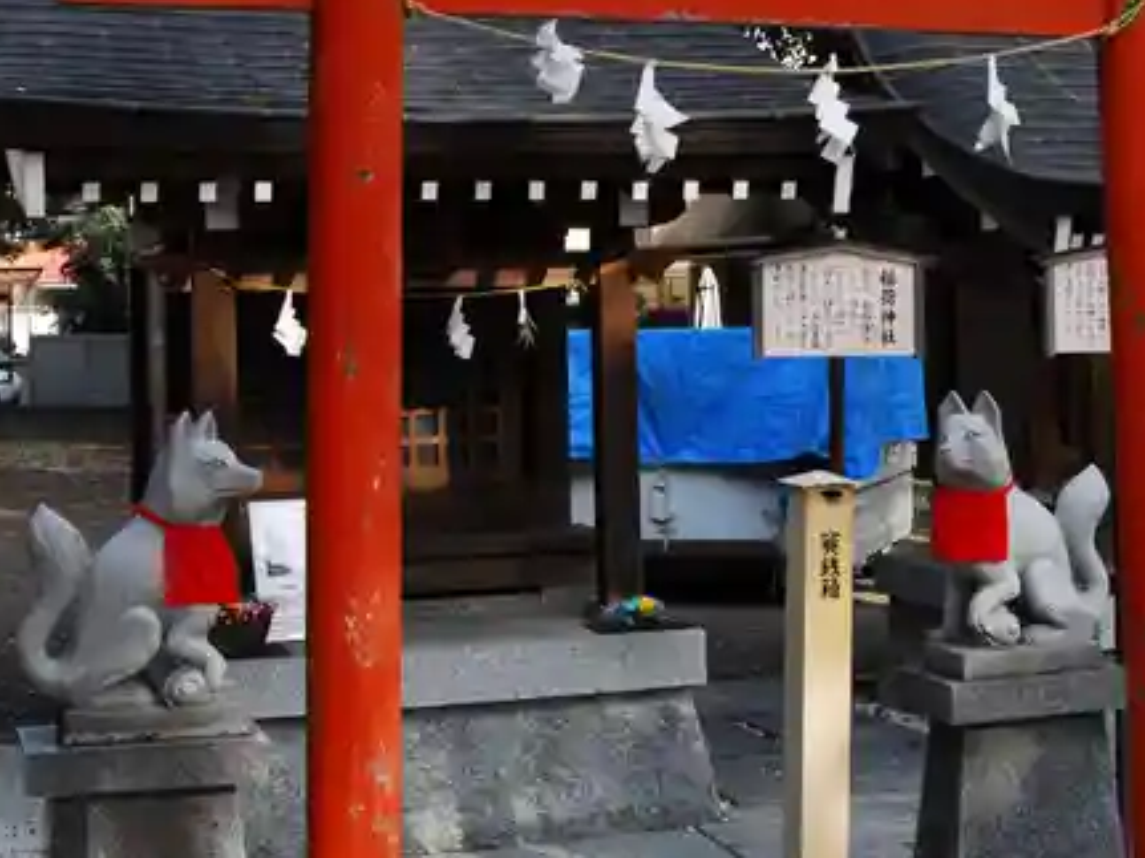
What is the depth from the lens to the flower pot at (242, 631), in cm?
812.5
